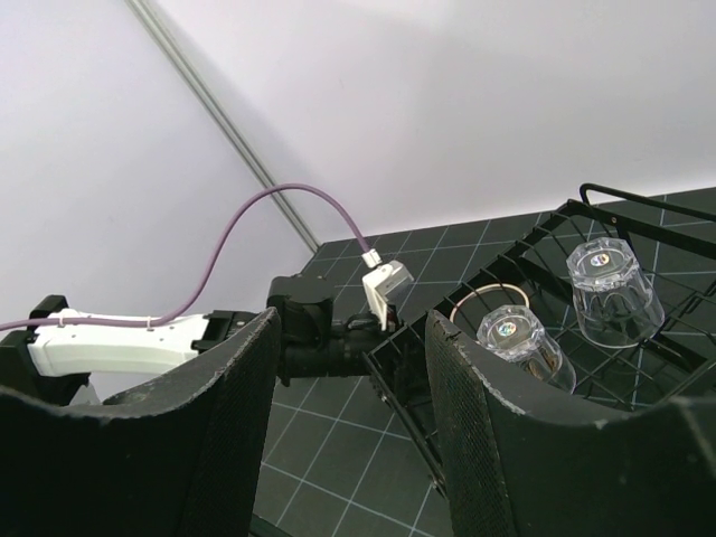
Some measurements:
Counting only the direction the gripper points, the cup near x=620, y=312 is ahead of the jaw tips by 4 in.
To center on the cup near x=620, y=312, the arm must translate right.
